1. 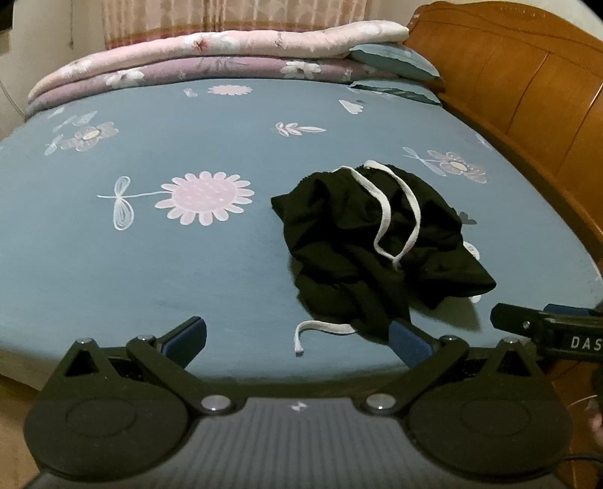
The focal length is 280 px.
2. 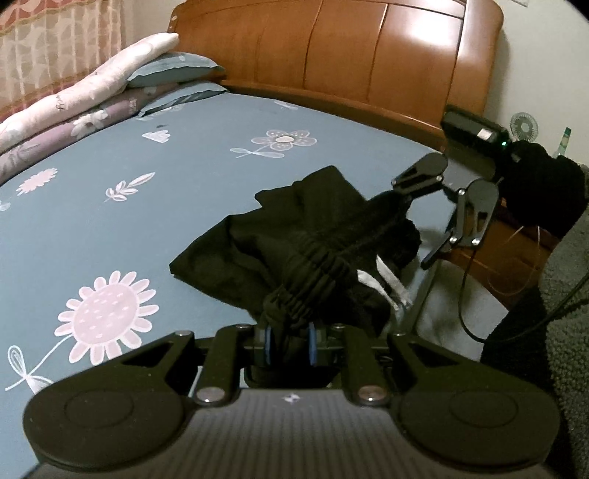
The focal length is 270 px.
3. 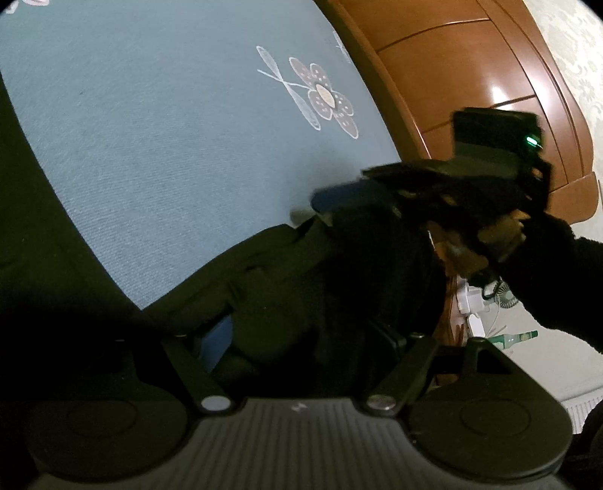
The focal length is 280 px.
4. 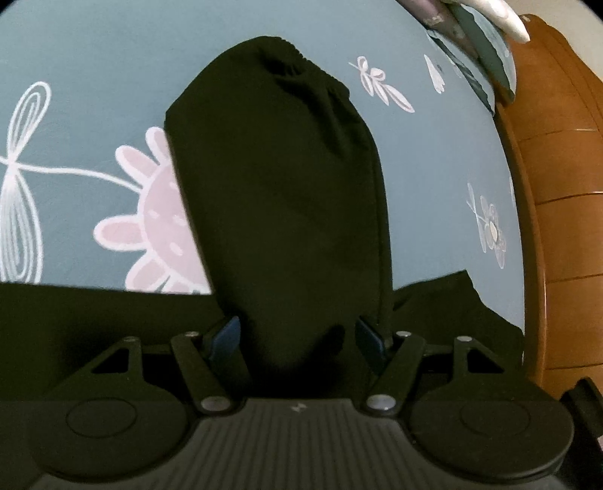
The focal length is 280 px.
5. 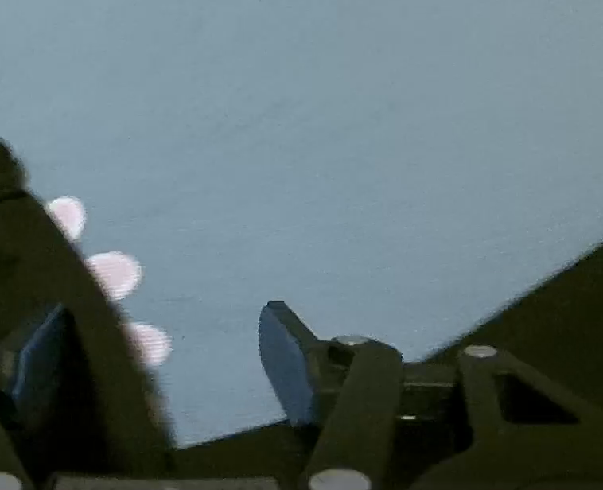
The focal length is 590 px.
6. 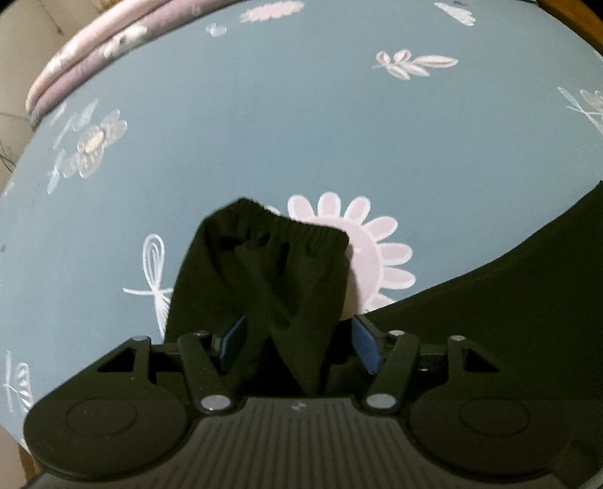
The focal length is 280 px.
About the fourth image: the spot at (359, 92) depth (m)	0.283
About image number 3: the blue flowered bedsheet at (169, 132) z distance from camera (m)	0.168
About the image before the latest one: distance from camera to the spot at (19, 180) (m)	0.189
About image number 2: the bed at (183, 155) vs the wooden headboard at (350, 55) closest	bed
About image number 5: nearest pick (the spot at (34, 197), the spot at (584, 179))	spot at (34, 197)
